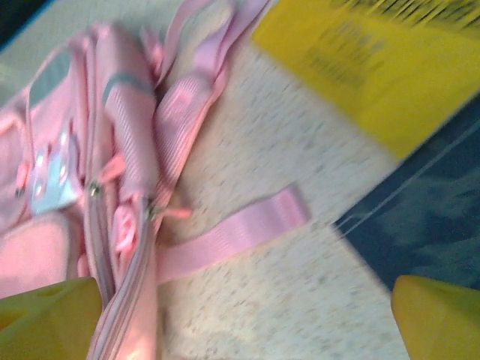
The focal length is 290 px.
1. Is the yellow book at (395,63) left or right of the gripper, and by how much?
7.9 centimeters right
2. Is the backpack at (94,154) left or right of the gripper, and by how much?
12.4 centimeters left
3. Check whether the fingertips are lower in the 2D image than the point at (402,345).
no
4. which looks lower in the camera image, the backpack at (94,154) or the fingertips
the fingertips
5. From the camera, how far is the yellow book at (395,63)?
~15.2 centimeters
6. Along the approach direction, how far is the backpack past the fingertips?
~16.0 centimeters
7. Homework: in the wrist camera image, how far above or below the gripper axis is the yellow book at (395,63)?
6.1 centimeters up
